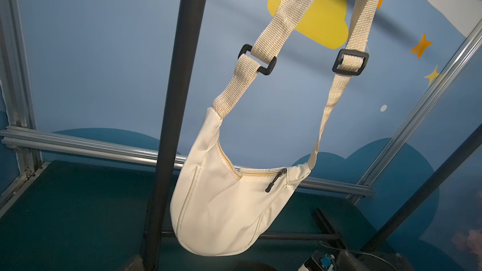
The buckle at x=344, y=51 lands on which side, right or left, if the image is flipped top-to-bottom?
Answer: right
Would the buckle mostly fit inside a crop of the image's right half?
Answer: yes
